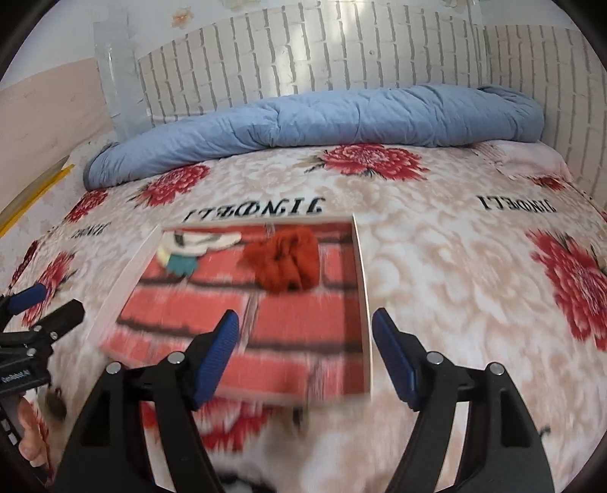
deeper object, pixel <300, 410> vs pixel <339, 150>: Pixel <339, 150>.
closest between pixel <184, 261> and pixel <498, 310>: Pixel <498, 310>.
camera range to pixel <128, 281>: 274 mm.
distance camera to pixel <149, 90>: 838 mm.
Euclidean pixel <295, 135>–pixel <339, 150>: 138 mm.
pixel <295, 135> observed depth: 633 mm.
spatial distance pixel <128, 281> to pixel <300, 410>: 295 mm.
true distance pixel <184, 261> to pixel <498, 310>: 402 mm.
